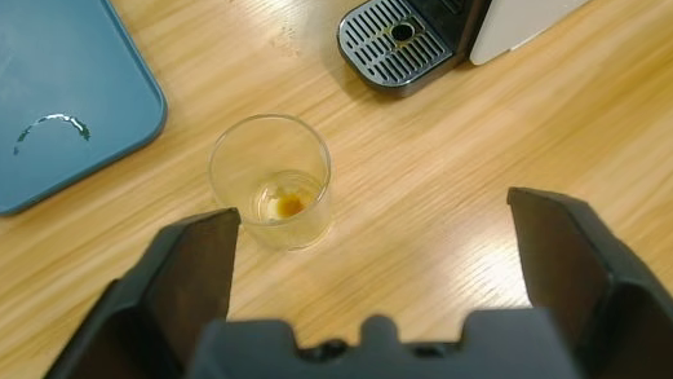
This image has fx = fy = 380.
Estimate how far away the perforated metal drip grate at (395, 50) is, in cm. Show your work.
Actual span ≈ 8.2 cm
Endpoints: (357, 7), (419, 77)
Span in the image = √((419 - 357)² + (77 - 7)²) = 94 px
Depth = focal length × actual span / span in the image = 380 × 8.2 / 94 = 33.1 cm
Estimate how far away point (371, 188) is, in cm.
31.4
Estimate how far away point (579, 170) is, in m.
0.327
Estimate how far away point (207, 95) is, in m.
0.327
